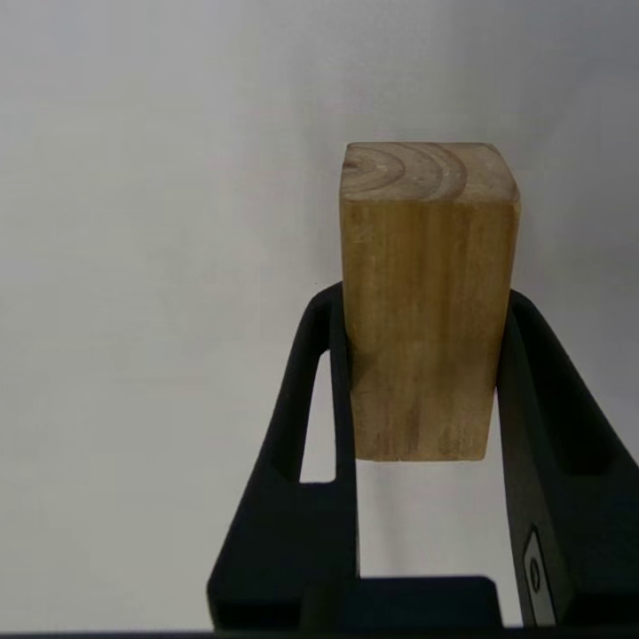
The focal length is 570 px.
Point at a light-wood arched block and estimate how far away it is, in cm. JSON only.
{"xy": [423, 301], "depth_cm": 10.3}
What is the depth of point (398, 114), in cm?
13.7
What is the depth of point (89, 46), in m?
0.139
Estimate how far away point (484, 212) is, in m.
0.094
